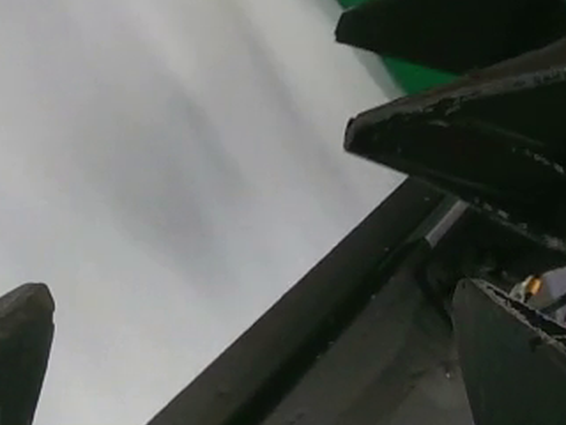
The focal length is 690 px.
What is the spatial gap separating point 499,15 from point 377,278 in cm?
20.9

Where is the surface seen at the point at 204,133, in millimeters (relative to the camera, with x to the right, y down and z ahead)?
(-46, -46, 402)

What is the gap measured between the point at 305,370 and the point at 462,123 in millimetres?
217

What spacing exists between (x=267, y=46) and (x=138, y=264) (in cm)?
18.9

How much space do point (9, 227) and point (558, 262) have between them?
375 mm

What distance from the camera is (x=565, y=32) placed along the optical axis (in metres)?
0.288

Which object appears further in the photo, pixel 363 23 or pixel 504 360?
pixel 363 23

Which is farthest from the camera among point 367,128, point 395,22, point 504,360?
point 395,22

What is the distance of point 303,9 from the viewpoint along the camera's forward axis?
499 mm

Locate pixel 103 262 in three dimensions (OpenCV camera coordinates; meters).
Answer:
(-0.088, 0.025, 0.335)

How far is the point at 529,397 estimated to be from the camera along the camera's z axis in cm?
11.0

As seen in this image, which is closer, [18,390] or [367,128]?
[18,390]

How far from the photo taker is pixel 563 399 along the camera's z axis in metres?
0.098

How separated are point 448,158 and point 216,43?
9.47 inches

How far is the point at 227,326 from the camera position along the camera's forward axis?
1.221 ft

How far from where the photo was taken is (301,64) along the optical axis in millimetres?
479

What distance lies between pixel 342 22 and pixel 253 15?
169mm

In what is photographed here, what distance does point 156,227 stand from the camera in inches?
14.23

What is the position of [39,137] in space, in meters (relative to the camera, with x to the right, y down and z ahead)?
(-0.119, -0.037, 0.333)

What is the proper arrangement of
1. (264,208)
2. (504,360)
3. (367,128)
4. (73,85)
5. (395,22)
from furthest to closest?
(264,208) → (73,85) → (395,22) → (367,128) → (504,360)

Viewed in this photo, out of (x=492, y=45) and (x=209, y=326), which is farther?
(x=209, y=326)

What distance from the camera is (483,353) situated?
132 millimetres

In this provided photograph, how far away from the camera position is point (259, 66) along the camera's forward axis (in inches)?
17.75
